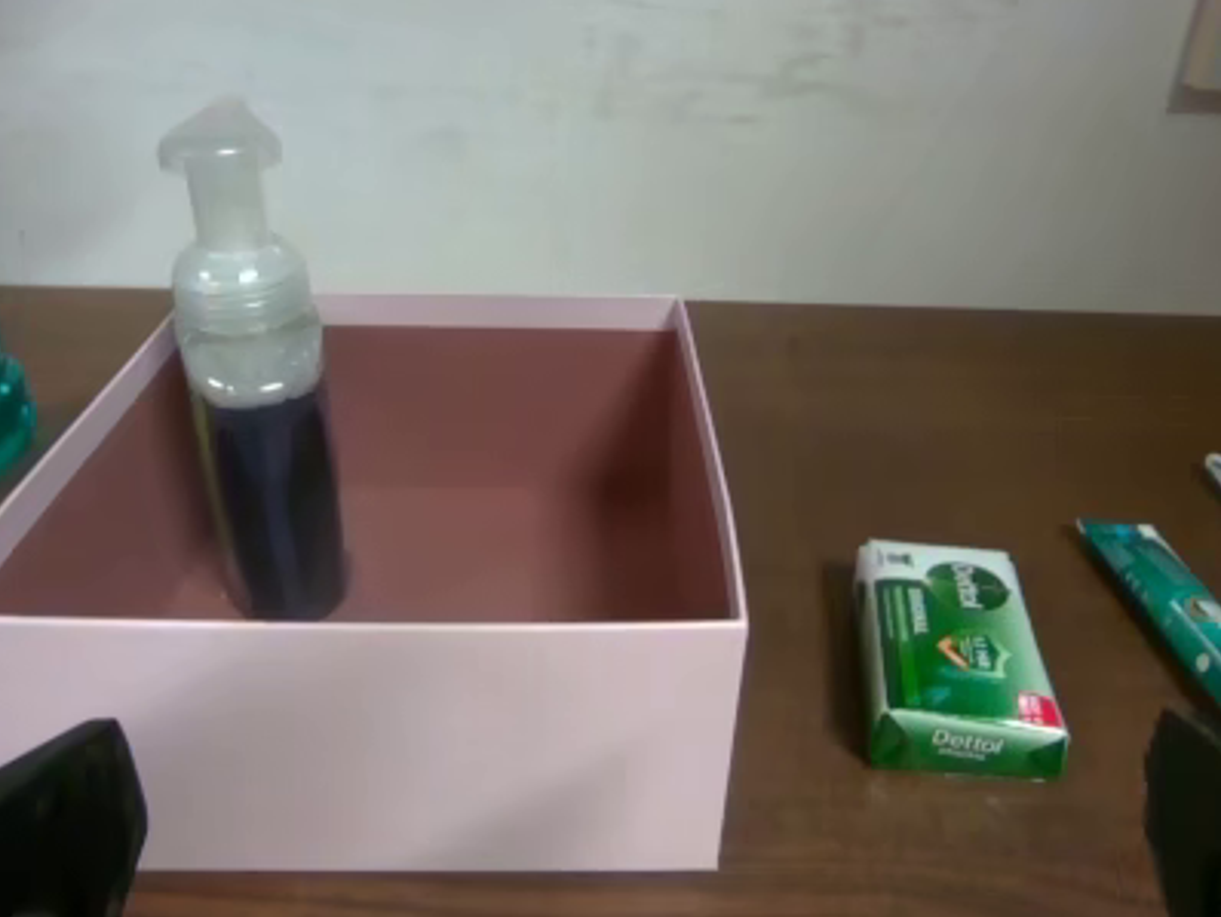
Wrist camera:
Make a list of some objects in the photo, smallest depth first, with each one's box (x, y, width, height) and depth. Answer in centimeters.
1. green Dettol soap box: [853, 540, 215, 239]; 30.7 cm
2. clear pump bottle: [160, 98, 187, 522]; 30.8 cm

